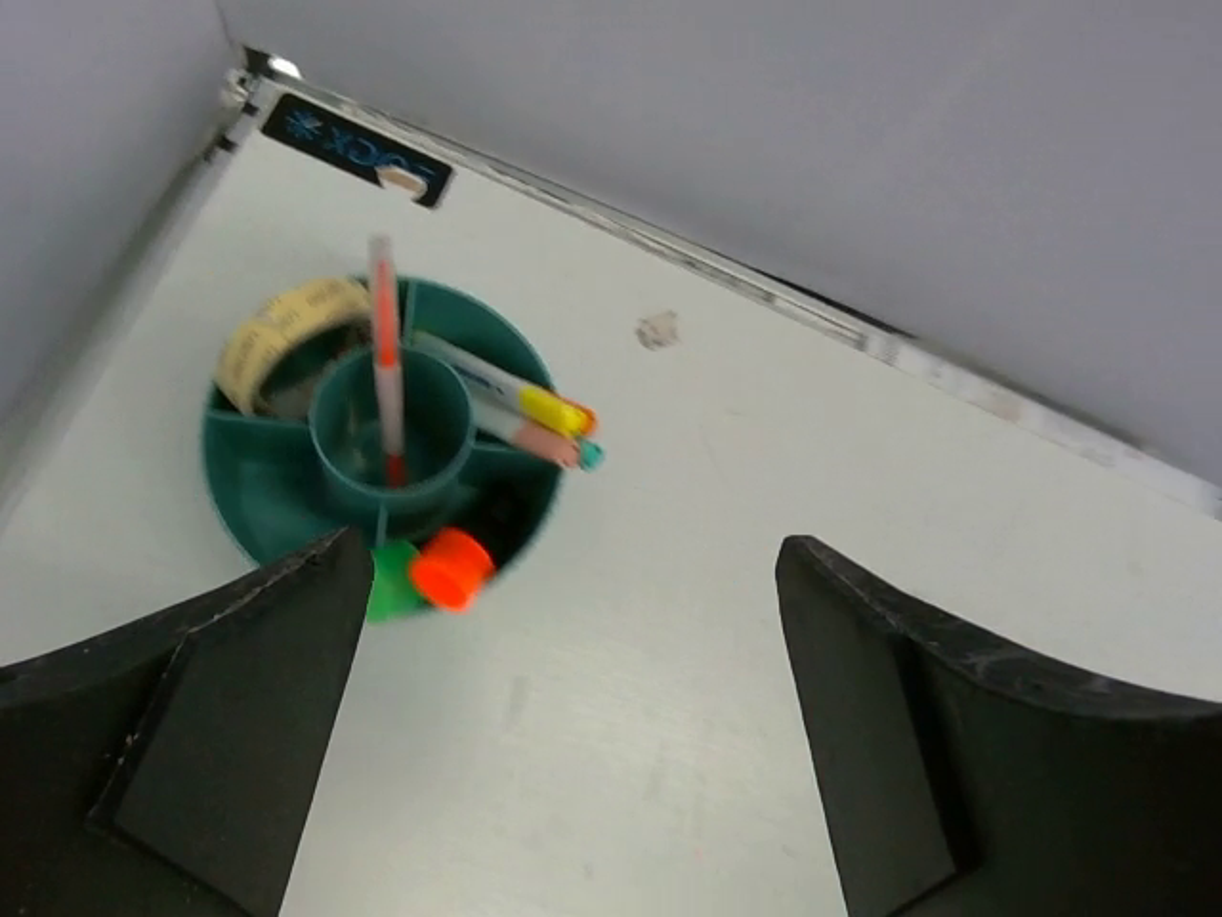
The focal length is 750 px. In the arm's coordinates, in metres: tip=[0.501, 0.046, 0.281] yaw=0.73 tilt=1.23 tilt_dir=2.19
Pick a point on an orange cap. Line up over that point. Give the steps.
Orange cap: at (451, 568)
Where the gripper would land: (434, 652)
Gap right in the image ≈ -0.007 m, ignoring height (the point only appears right of the landing spot because of the viewpoint)
Gap up in the image ≈ 0.022 m
Image right, in the arm's axes = (cos(yaw), sin(yaw)) = (cos(0.73), sin(0.73)) = (0.745, 0.667)
Image up, in the arm's axes = (-sin(yaw), cos(yaw)) = (-0.667, 0.745)
Move = gap right * image right + gap up * image up = -0.007 * (0.745, 0.667) + 0.022 * (-0.667, 0.745) = (-0.020, 0.012) m
New position = tip + move = (0.501, 0.046) + (-0.020, 0.012) = (0.481, 0.058) m
Distance to move = sqrt((-0.020)^2 + 0.012^2) = 0.023 m
Lined up already (within 0.02 m)? 0.023 >= 0.02, so no
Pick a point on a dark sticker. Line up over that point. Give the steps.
Dark sticker: at (302, 125)
Where the gripper would land: (434, 652)
Gap right in the image ≈ -0.101 m
Gap up in the image ≈ 0.298 m
Image right, in the arm's axes = (cos(yaw), sin(yaw)) = (cos(0.73), sin(0.73)) = (0.745, 0.667)
Image up, in the arm's axes = (-sin(yaw), cos(yaw)) = (-0.667, 0.745)
Move = gap right * image right + gap up * image up = -0.101 * (0.745, 0.667) + 0.298 * (-0.667, 0.745) = (-0.274, 0.155) m
New position = tip + move = (0.501, 0.046) + (-0.274, 0.155) = (0.227, 0.201) m
Distance to move = sqrt((-0.274)^2 + 0.155^2) = 0.315 m
Lined up already (within 0.02 m)? 0.315 >= 0.02, so no
